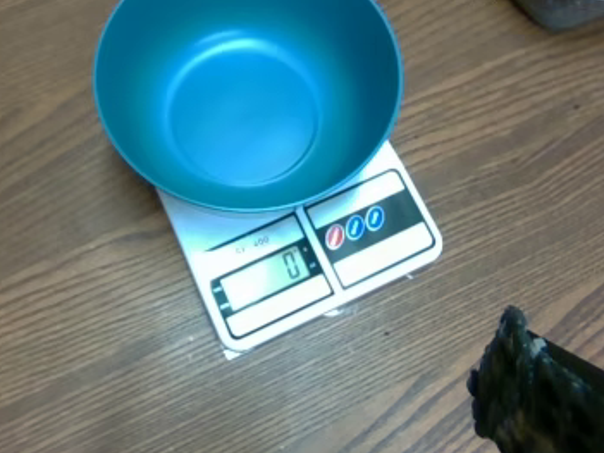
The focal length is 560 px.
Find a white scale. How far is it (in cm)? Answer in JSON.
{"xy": [284, 264], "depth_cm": 34.4}
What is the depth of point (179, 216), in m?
0.354
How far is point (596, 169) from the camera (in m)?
0.384
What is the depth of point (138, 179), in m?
0.386
